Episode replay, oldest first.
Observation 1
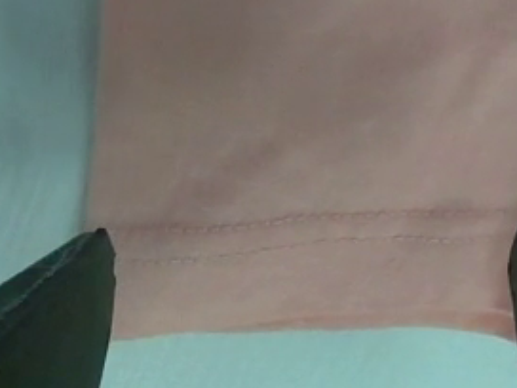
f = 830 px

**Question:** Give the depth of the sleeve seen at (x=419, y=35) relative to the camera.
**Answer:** ~6.7 inches

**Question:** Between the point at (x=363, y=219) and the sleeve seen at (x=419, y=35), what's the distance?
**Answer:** ~1.7 inches

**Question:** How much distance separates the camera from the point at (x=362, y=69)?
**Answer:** ~6.7 inches

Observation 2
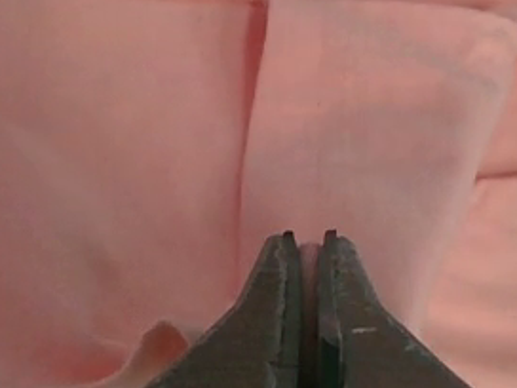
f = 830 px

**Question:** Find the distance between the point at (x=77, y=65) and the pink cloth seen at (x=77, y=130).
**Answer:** ~0.7 inches

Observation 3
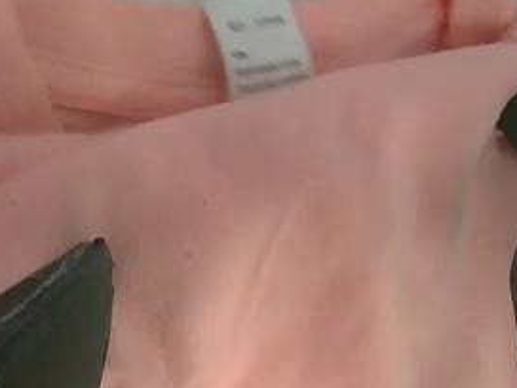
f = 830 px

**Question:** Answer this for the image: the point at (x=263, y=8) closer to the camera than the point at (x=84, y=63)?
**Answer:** no

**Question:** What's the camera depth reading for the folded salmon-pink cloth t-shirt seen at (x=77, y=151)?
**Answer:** ~6.1 inches

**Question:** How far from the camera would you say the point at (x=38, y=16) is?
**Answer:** ~6.6 inches

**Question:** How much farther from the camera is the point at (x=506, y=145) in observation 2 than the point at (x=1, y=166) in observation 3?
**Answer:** 6.6 inches

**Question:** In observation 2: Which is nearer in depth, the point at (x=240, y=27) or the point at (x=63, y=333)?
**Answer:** the point at (x=63, y=333)

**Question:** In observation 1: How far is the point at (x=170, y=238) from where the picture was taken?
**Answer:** ~7.2 inches

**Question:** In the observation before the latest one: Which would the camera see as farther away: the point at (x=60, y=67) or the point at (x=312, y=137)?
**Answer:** the point at (x=312, y=137)

